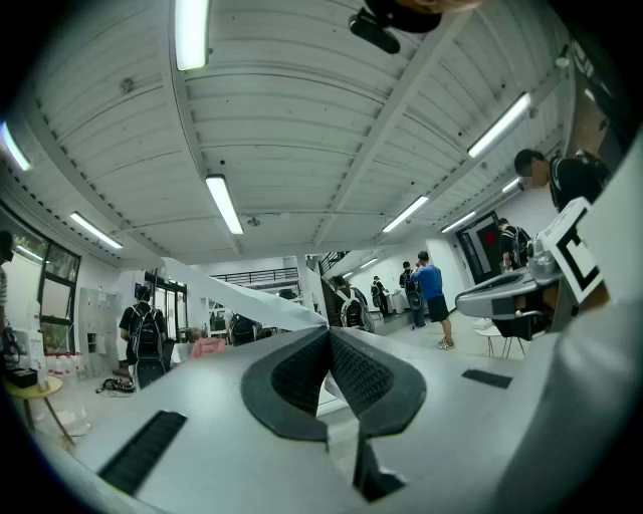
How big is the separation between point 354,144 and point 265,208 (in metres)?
1.660

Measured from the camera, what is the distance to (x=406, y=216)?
265.2 centimetres

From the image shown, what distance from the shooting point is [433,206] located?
326.9 centimetres

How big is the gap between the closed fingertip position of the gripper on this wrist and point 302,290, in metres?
3.407

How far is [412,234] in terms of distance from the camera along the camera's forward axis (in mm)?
4591

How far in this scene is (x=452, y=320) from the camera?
2.945 meters

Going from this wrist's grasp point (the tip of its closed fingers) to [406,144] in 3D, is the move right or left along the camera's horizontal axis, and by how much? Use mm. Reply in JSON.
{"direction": "right", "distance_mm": 1073}

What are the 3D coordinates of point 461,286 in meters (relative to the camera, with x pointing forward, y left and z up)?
(4.041, -4.655, -1.047)

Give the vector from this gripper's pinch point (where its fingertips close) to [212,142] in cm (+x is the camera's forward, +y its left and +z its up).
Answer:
(101.3, 115.6, 122.7)

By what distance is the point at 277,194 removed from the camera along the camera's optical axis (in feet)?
6.998

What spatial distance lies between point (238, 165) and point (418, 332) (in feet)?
15.584

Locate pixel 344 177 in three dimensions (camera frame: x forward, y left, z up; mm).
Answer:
(2055, -290, 1152)

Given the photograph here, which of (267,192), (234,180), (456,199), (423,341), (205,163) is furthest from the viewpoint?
(456,199)

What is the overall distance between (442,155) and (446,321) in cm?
276.4

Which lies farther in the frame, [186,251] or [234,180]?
[186,251]

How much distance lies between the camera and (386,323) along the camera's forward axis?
4004 millimetres

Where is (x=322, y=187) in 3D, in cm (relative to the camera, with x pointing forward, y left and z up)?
(218.1, 3.4, 104.5)

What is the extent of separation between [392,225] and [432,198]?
1085mm

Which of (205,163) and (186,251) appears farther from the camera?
(186,251)

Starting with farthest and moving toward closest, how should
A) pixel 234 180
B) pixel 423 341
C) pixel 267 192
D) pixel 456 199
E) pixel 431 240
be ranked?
pixel 431 240 → pixel 456 199 → pixel 423 341 → pixel 267 192 → pixel 234 180

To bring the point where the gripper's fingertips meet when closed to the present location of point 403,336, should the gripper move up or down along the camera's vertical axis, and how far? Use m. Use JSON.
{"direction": "down", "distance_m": 1.966}

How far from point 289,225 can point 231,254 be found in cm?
170.1

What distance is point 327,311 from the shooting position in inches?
218.41

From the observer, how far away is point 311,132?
4.394 ft

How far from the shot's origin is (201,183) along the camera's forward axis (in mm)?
1292

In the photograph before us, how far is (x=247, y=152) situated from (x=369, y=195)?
2031mm
